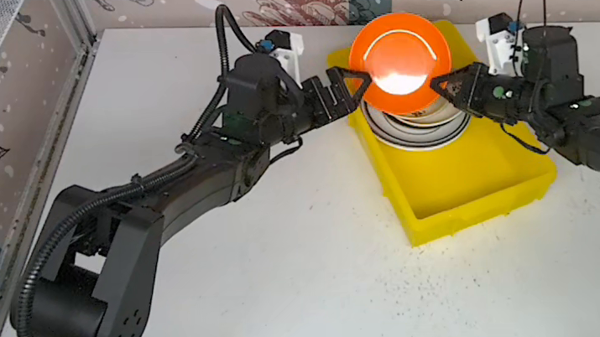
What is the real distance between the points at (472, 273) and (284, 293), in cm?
28.0
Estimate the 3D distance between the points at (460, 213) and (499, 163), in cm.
19.6
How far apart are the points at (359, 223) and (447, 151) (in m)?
0.190
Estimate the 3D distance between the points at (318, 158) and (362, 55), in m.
0.225
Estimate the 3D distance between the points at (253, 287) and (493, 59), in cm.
49.0
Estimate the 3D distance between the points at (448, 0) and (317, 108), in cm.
54.1
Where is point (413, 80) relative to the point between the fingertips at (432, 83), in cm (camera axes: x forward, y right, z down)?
0.3, -2.9, -0.5
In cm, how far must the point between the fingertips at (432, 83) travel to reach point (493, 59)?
10.7
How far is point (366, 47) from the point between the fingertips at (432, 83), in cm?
11.4
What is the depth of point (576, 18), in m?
1.290
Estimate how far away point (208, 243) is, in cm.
93.8
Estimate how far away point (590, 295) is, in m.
0.870
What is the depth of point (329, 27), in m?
1.290
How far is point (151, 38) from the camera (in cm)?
125.1
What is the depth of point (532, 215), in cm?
97.8
